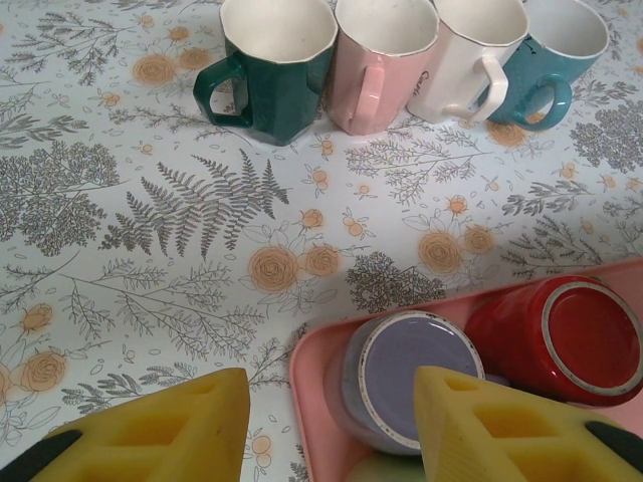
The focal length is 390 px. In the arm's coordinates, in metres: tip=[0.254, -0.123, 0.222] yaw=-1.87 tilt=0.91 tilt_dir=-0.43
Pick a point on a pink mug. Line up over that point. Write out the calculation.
Pink mug: at (387, 37)
Going straight down, the gripper lands at: (287, 413)
Offset right in the picture ≈ 0.072 m
Offset up in the picture ≈ 0.290 m
Picture right, in the arm's axes = (cos(yaw), sin(yaw)) = (cos(-1.87), sin(-1.87)) = (-0.295, -0.956)
Picture up, in the arm's axes = (-sin(yaw), cos(yaw)) = (0.956, -0.295)
Move = offset right × picture right + offset up × picture up = 0.072 × (-0.295, -0.956) + 0.290 × (0.956, -0.295) = (0.256, -0.154) m
New position = tip + move = (0.254, -0.123) + (0.256, -0.154) = (0.510, -0.277) m
Length of the move = √(0.256² + (-0.154)²) = 0.299 m
Lined up to begin with (within 0.02 m)? 0.299 ≥ 0.02, so no
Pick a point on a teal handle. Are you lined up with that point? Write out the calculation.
Teal handle: at (226, 69)
Going straight down, the gripper lands at: (287, 413)
Offset right in the picture ≈ -0.053 m
Offset up in the picture ≈ 0.214 m
Picture right, in the arm's axes = (cos(yaw), sin(yaw)) = (cos(-1.87), sin(-1.87)) = (-0.295, -0.956)
Picture up, in the arm's axes = (-sin(yaw), cos(yaw)) = (0.956, -0.295)
Move = offset right × picture right + offset up × picture up = -0.053 × (-0.295, -0.956) + 0.214 × (0.956, -0.295) = (0.220, -0.012) m
New position = tip + move = (0.254, -0.123) + (0.220, -0.012) = (0.474, -0.135) m
Length of the move = √(0.220² + (-0.012)²) = 0.220 m
Lined up (within 0.02 m)? 0.220 ≥ 0.02, so no
